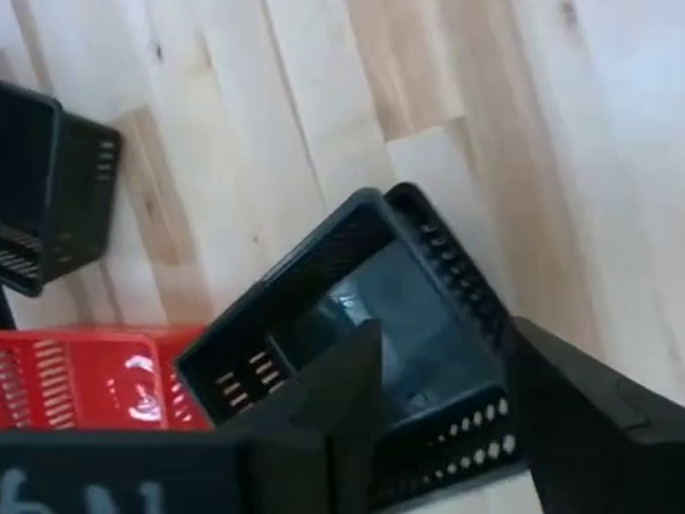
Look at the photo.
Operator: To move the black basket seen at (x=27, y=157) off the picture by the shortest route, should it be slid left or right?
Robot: left
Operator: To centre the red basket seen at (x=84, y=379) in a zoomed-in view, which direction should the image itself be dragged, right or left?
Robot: right
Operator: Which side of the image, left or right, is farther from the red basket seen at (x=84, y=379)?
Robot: right
